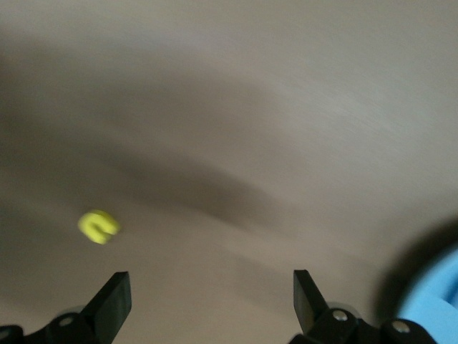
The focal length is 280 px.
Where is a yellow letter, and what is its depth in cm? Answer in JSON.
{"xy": [99, 226], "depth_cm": 23.1}
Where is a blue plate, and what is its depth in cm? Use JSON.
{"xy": [436, 302], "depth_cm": 22.4}
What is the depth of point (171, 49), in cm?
19.6
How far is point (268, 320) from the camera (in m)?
0.251
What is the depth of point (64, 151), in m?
0.221
